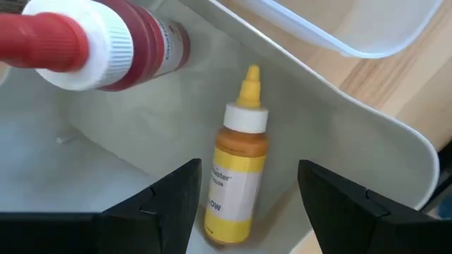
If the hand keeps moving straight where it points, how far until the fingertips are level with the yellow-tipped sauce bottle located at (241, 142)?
3.3 cm
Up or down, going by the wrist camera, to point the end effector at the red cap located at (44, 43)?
up
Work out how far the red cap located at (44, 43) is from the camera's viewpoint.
5.6 cm
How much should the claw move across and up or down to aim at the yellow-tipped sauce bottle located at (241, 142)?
left 0.2 cm, up 0.0 cm
